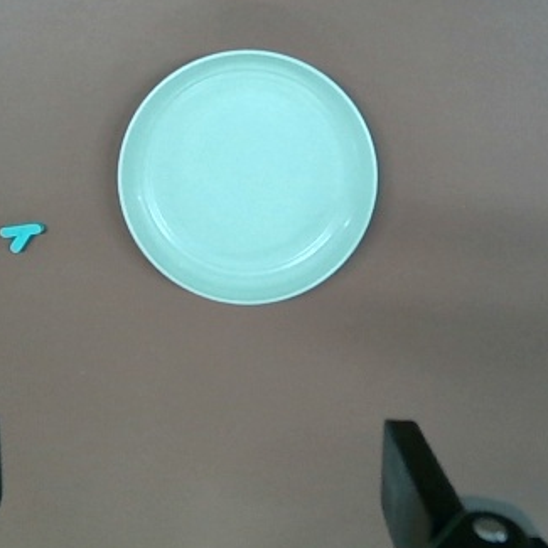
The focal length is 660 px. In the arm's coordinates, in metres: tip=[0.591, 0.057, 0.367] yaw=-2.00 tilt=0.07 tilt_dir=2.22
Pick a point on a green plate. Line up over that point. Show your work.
Green plate: at (248, 176)
Spot straight below the gripper: (238, 189)
Offset right in the image ≈ 0.008 m
Offset up in the image ≈ 0.010 m
Image right, in the arm's axes = (cos(yaw), sin(yaw)) = (cos(-2.00), sin(-2.00)) = (-0.416, -0.909)
Image up, in the arm's axes = (-sin(yaw), cos(yaw)) = (0.909, -0.416)
Move = offset right · image right + offset up · image up = 0.008 · (-0.416, -0.909) + 0.010 · (0.909, -0.416) = (0.006, -0.011) m
New position = tip + move = (0.591, 0.057) + (0.006, -0.011) = (0.597, 0.046) m
Distance to move = √(0.006² + (-0.011)²) = 0.013 m
Lined up before moving (within 0.02 m)? 0.013 < 0.02, so yes
